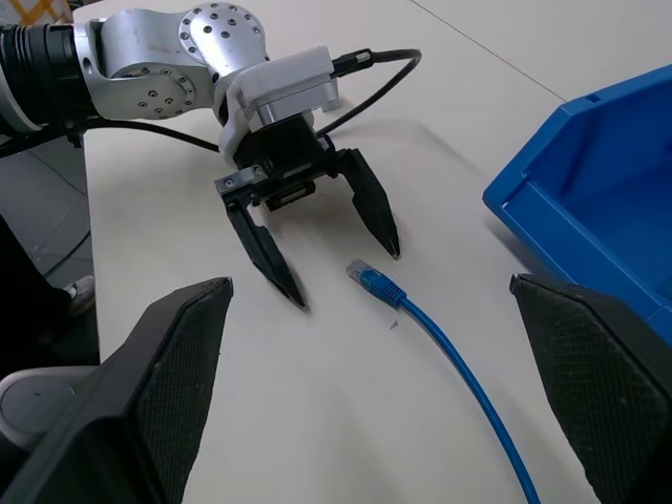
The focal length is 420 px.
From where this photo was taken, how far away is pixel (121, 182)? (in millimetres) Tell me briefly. The camera sees pixel (121, 182) at a depth of 342 millimetres.
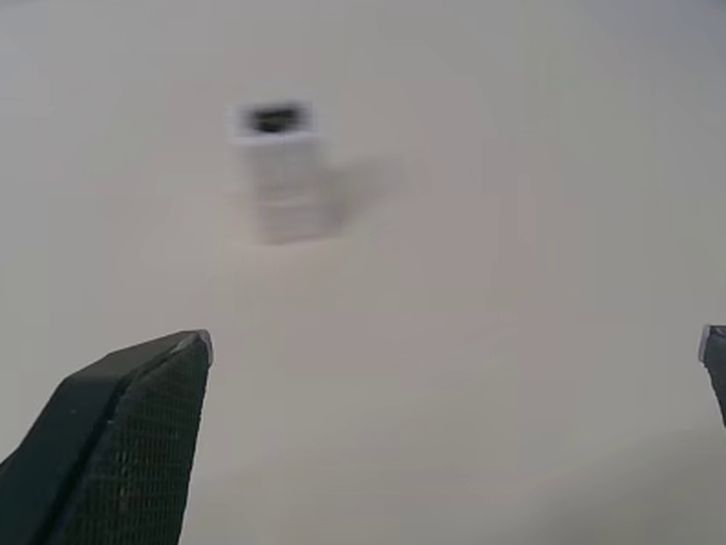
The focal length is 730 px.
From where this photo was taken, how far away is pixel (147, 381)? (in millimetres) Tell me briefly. The camera sees pixel (147, 381) at a depth of 80 millimetres.
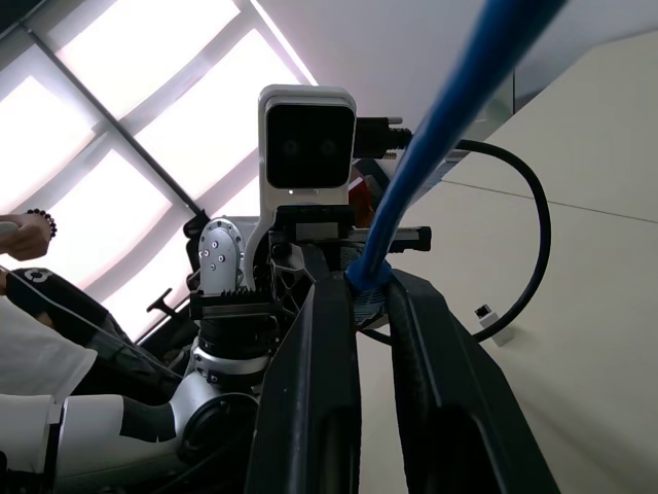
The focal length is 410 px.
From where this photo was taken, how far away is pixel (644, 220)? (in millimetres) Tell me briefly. The camera sees pixel (644, 220) at a depth of 374 millimetres.
